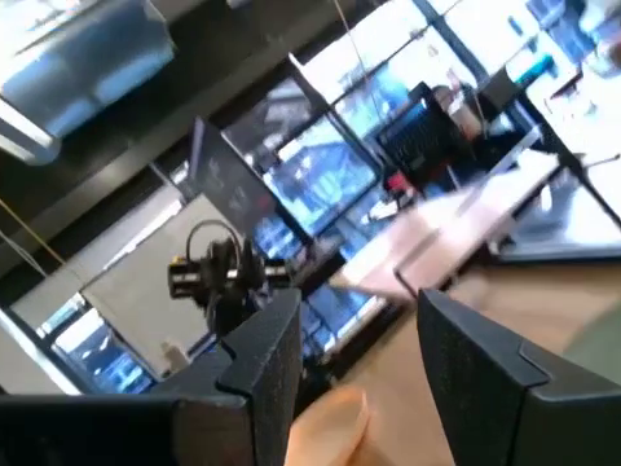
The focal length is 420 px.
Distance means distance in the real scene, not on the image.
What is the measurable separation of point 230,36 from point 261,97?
46.7 cm

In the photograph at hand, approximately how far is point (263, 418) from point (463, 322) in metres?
0.043

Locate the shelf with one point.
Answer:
(457, 221)

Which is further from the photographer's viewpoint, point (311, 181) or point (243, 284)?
point (311, 181)

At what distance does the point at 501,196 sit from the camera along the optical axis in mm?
428

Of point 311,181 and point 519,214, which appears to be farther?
point 311,181

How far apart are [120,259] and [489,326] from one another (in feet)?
6.959

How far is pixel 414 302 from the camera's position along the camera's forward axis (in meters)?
0.382

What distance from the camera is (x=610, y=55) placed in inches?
121.96

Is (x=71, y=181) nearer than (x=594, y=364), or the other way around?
(x=594, y=364)

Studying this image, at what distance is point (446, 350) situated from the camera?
84mm

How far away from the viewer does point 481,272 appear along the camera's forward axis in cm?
69.0

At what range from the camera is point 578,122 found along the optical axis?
10.141 feet

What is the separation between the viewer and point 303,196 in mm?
3080

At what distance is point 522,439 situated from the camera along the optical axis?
0.060m

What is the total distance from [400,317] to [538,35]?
129.36 inches

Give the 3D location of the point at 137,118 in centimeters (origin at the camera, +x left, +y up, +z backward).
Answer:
(116.2, 77.3, -286.5)

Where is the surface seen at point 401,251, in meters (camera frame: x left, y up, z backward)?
(-0.119, -0.024, -0.544)
